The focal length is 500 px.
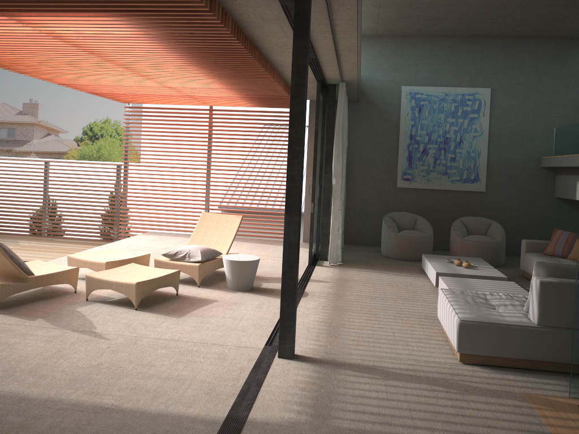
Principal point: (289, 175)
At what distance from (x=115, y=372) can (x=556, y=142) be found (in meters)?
8.95

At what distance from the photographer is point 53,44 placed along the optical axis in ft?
17.9

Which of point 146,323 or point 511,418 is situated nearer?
point 511,418

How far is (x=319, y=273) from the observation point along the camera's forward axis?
288 inches

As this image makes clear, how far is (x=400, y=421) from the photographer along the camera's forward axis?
10.1 feet

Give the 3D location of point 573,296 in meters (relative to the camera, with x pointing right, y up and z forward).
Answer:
(2.22, -0.95, 3.91)

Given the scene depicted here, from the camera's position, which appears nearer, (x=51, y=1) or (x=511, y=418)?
(x=511, y=418)

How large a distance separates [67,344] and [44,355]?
0.27 m

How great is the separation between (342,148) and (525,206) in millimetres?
4173

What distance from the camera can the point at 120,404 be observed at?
3176 mm

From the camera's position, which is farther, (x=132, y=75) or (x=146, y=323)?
(x=132, y=75)

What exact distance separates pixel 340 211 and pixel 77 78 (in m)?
4.66

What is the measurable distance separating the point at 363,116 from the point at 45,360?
7734 mm

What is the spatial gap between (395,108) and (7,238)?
879 cm

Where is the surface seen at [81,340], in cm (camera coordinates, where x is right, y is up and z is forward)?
(-177, -141, 425)

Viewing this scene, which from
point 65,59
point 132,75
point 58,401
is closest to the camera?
point 58,401

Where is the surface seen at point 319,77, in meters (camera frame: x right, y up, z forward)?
(0.46, 1.48, 7.57)

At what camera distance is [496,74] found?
9.87 m

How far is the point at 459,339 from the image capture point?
4.03 metres

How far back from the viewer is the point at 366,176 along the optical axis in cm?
1024

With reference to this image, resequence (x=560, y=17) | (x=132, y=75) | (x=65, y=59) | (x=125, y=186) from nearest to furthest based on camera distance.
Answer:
(x=65, y=59) → (x=132, y=75) → (x=560, y=17) → (x=125, y=186)

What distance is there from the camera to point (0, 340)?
13.7 ft

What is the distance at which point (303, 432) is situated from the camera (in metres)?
2.91
